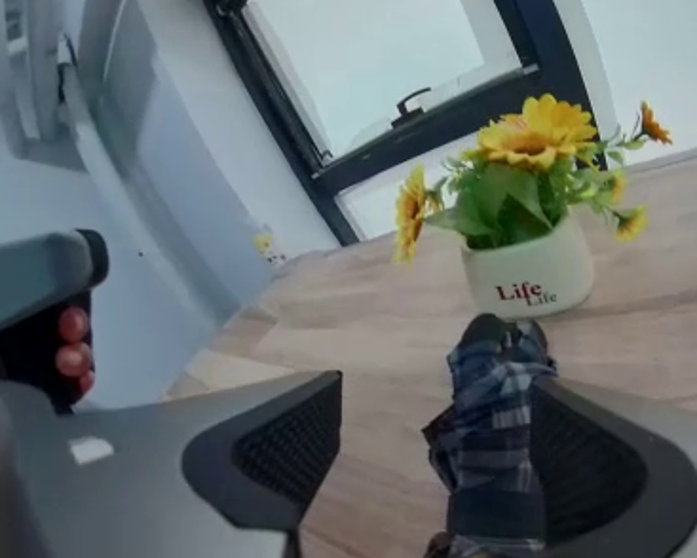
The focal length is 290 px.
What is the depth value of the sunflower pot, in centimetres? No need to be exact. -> 19
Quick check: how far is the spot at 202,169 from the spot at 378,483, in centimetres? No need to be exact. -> 103
